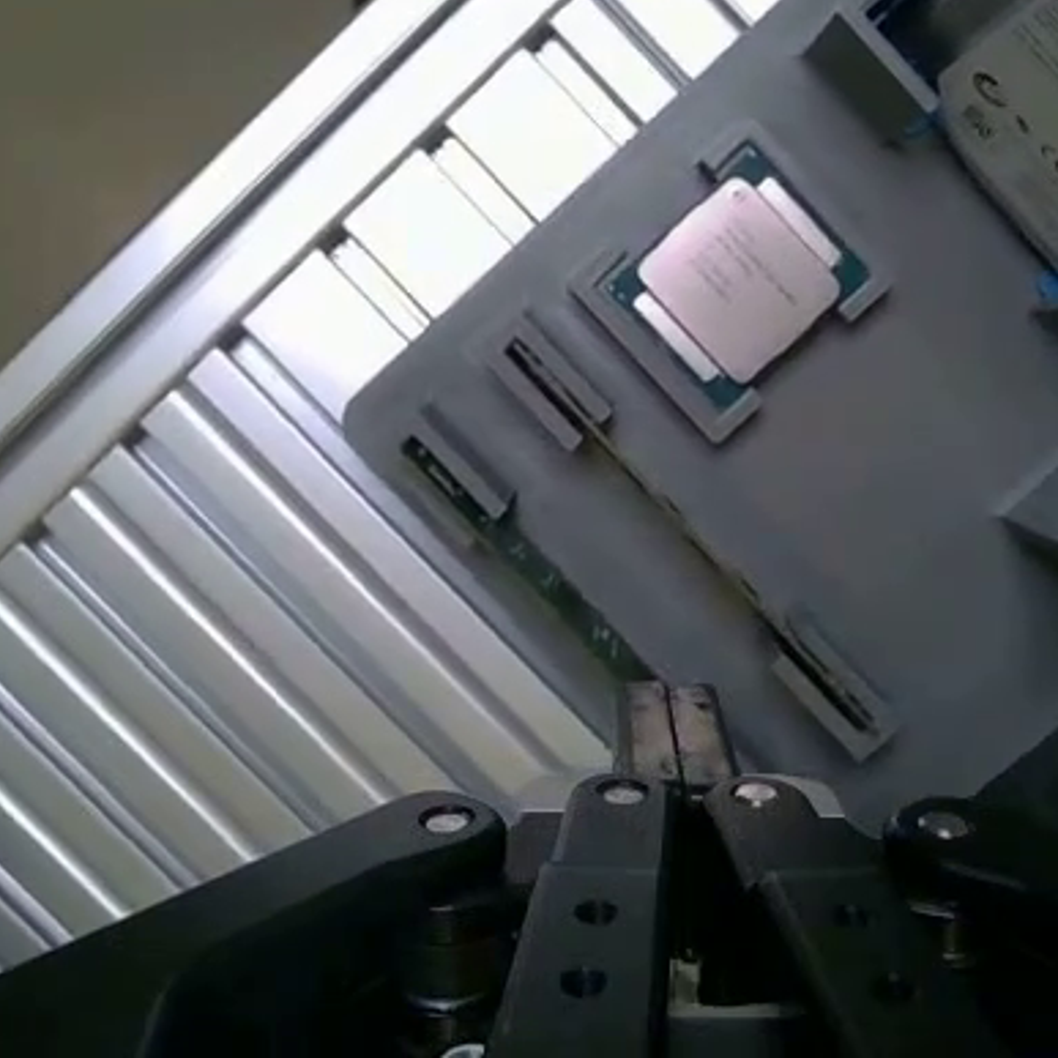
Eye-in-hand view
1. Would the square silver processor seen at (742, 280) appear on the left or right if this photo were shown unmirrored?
right
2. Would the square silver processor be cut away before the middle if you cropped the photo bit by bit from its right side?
yes
